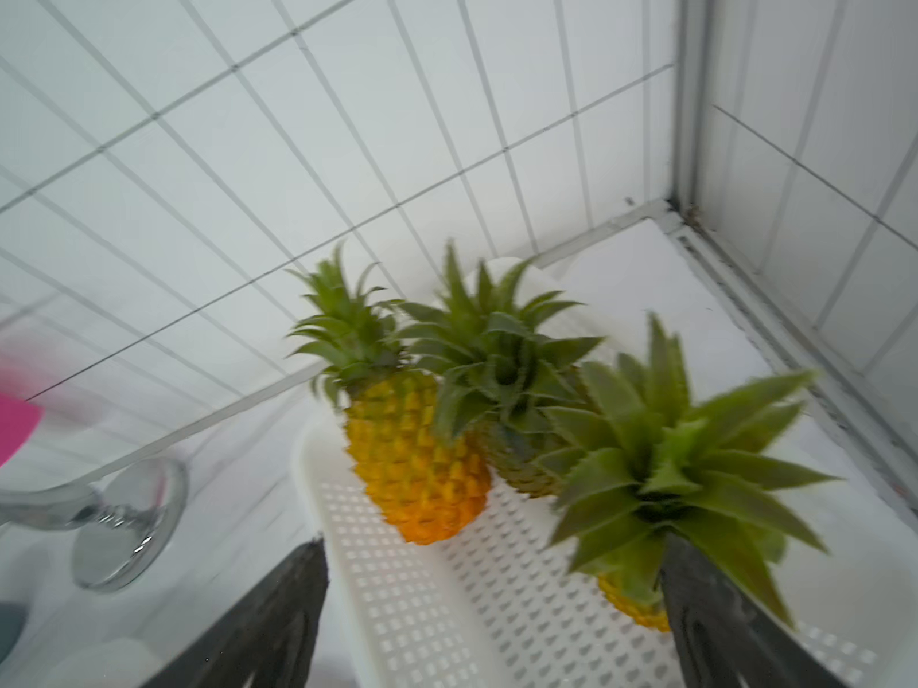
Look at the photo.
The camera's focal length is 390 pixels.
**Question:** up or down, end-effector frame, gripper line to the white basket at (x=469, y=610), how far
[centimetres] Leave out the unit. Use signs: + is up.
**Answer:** -23.9

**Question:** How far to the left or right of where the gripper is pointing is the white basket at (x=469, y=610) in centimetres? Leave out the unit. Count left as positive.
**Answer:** +2.0

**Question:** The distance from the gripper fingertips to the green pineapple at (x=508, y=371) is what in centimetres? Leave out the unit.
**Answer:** 13.2

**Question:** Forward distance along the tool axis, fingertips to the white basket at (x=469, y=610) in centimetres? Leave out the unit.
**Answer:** 13.1

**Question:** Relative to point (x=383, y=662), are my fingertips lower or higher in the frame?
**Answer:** higher

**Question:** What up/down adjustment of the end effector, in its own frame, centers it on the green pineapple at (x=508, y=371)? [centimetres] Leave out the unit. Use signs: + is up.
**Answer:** -2.5

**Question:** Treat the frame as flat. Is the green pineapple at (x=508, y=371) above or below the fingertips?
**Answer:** above

